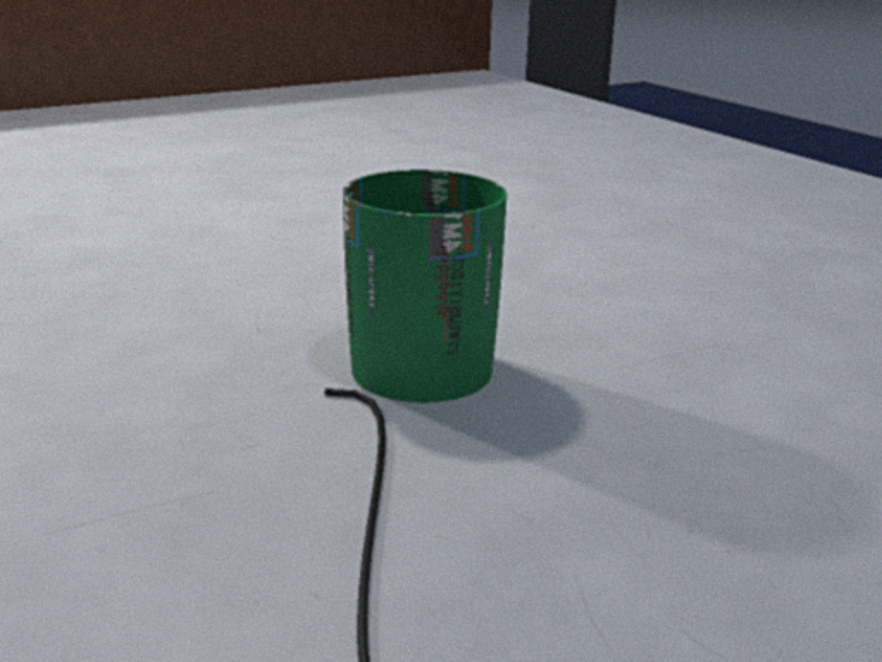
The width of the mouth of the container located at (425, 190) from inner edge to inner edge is 0.095 m.
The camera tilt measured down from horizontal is 24°.
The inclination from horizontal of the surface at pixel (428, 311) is 88°.
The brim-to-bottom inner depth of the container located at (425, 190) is 0.115 m.
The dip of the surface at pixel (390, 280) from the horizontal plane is 89°.
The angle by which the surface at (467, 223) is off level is 90°.
